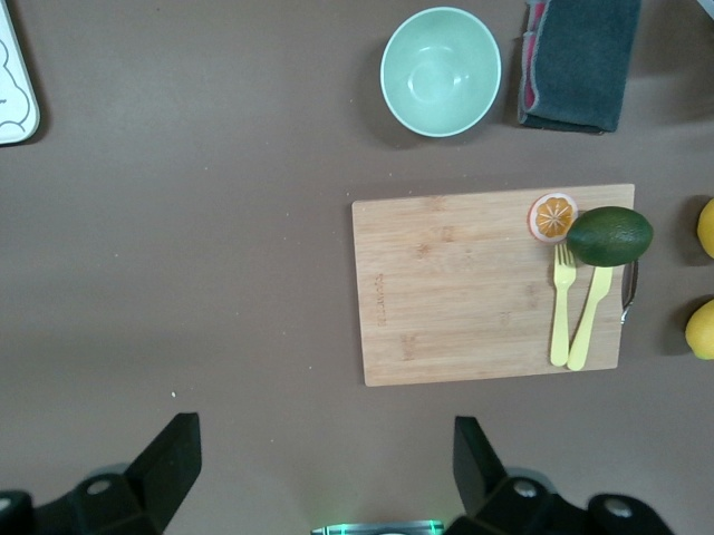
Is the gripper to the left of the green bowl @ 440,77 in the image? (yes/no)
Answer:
Yes.
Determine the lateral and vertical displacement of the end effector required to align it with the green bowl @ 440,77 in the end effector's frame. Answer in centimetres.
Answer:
Right: 10.0 centimetres, up: 23.1 centimetres.
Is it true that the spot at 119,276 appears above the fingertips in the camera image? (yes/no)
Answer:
Yes.
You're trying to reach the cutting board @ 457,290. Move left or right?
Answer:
Right.
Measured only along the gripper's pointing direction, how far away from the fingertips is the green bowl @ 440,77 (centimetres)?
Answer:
32.7 centimetres.
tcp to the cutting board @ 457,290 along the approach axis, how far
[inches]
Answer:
14.2 inches.
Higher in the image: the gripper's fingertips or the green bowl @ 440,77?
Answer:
The green bowl @ 440,77.
